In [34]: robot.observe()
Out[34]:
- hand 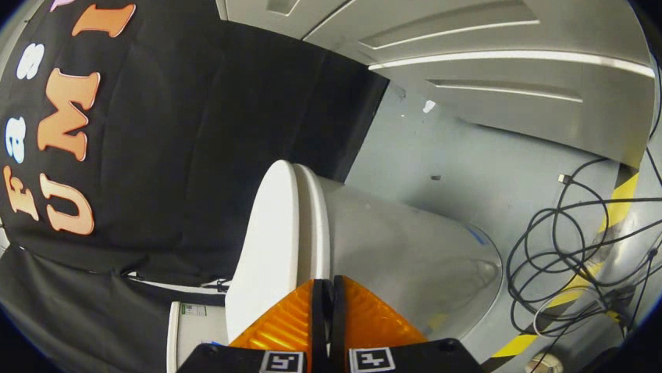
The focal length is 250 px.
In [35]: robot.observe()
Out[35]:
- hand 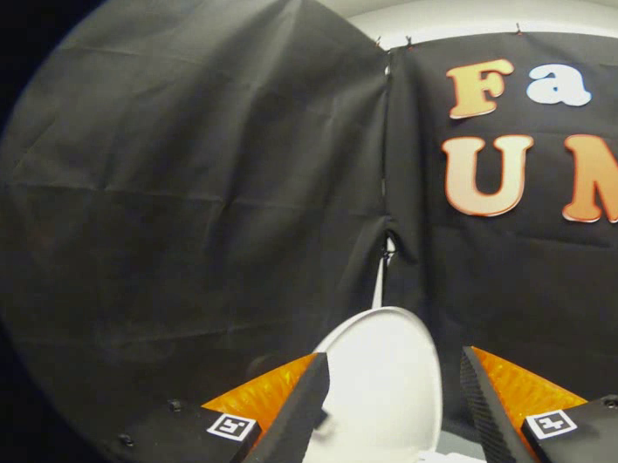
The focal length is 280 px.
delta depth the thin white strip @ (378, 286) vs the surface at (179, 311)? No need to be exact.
Around 54 centimeters deeper.

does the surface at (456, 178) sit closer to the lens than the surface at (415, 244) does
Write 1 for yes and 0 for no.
1

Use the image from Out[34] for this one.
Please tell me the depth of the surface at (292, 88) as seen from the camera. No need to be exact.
Depth: 97 centimeters.

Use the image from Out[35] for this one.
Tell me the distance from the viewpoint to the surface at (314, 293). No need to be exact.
Looks like 106 centimeters.

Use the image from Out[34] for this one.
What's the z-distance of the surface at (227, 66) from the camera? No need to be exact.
Roughly 81 centimeters from the viewpoint.

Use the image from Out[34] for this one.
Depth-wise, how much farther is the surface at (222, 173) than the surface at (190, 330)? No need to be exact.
The gap is 60 centimeters.

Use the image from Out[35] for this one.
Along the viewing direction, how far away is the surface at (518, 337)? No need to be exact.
It's about 74 centimeters away.

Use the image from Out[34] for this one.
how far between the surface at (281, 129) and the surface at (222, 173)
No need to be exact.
~35 centimeters

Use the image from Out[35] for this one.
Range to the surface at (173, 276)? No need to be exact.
Close to 73 centimeters.

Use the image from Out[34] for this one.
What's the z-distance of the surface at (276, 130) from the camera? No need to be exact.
The surface at (276, 130) sits about 105 centimeters away.

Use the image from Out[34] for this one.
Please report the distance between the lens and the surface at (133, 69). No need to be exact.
Maybe 62 centimeters.

